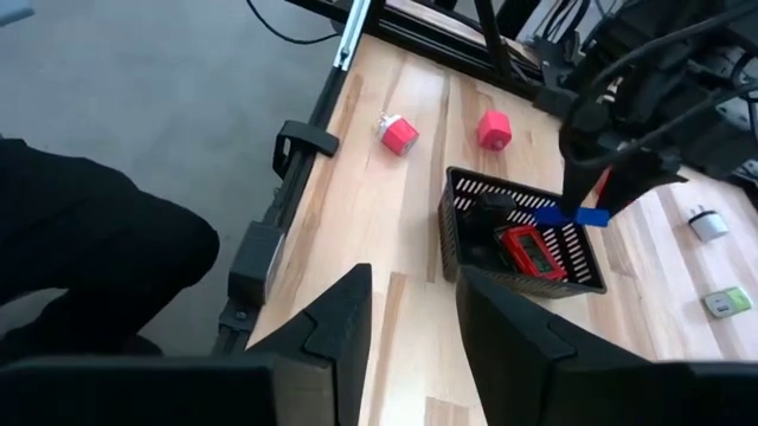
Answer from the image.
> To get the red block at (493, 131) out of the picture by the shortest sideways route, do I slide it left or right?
Right
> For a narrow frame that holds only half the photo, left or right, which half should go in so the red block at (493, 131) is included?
Right
